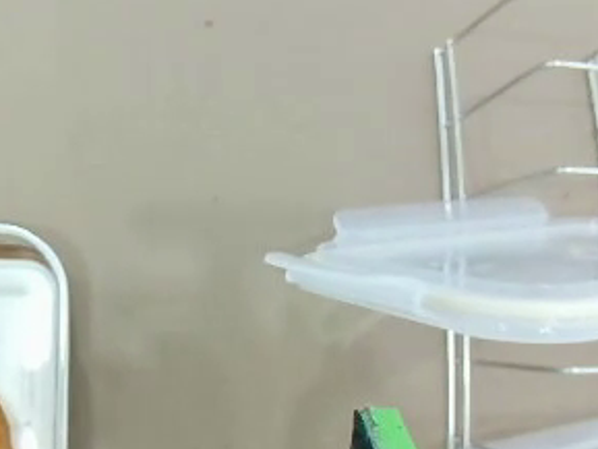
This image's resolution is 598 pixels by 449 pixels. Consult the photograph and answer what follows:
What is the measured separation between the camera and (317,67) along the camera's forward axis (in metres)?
0.360

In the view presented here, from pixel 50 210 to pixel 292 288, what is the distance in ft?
0.387

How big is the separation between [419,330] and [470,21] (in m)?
0.157

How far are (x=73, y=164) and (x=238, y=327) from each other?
0.355 feet

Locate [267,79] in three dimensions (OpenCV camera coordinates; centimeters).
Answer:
(-1.4, -6.9, 35.6)

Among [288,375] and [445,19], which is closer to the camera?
[288,375]

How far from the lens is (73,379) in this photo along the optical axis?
1.079 ft

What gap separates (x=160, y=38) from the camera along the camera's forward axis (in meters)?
0.351

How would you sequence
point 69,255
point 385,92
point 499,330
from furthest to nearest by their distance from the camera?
point 385,92
point 69,255
point 499,330

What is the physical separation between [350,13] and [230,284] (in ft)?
0.478

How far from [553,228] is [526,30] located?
0.339 feet

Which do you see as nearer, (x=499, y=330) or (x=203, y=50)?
(x=499, y=330)

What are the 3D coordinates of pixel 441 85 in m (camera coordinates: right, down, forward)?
(0.072, -0.068, 0.367)

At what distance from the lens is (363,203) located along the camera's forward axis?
13.96 inches

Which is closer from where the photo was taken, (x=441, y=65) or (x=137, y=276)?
(x=137, y=276)

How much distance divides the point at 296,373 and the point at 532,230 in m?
0.134

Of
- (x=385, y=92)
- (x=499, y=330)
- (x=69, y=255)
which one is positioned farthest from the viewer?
(x=385, y=92)

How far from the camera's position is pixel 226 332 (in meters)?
0.341

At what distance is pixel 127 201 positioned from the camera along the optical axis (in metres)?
0.341

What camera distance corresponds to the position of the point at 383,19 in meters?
0.367

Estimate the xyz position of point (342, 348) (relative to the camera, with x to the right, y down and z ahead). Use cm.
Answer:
(2.1, 5.7, 34.6)

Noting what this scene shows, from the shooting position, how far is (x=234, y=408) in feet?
1.107

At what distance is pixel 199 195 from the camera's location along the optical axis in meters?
0.345
